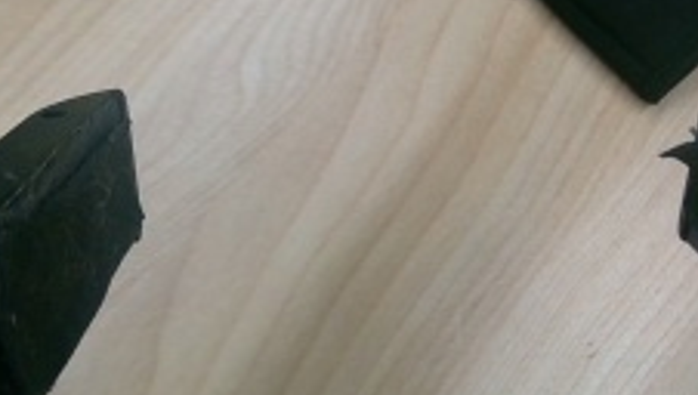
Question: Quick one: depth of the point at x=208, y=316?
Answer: It's about 186 mm away.

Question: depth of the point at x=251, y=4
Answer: It's roughly 212 mm from the lens.

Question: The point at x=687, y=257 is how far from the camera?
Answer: Looks like 194 mm.

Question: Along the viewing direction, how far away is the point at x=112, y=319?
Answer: It's roughly 185 mm from the lens.

